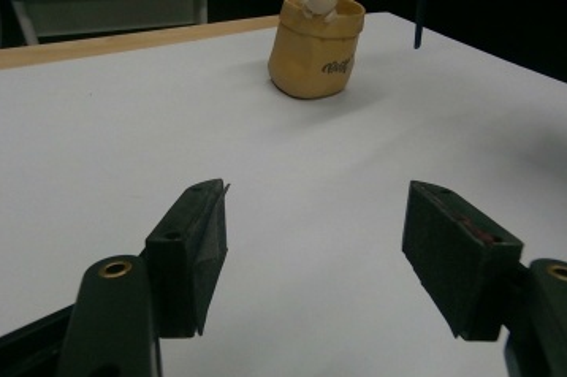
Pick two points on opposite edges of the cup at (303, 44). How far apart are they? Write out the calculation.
Real size ≈ 7.6 cm
Opposite edges: (275, 38), (354, 56)
Size in the image = √((354 - 275)² + (56 - 38)²) = 81 px
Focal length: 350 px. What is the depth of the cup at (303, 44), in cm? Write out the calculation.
Depth = focal length × real size / size in the image = 350 × 7.6 / 81 = 32.8 cm
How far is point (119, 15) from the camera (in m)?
1.460
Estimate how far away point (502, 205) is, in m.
0.259
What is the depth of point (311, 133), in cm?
29.5
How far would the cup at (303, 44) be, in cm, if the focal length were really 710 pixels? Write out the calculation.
Depth = focal length × real size / size in the image = 710 × 7.6 / 81 = 66.6 cm
